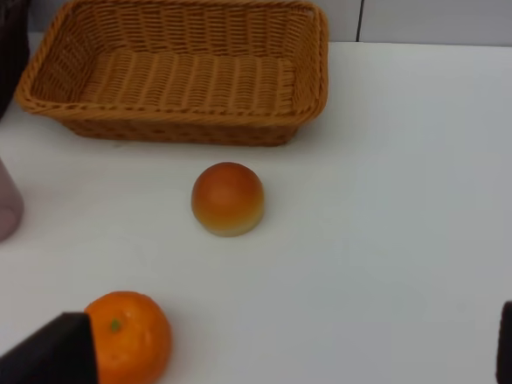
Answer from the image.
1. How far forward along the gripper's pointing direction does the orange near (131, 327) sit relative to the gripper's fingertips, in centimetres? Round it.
19
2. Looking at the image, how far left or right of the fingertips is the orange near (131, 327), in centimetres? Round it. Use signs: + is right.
-10
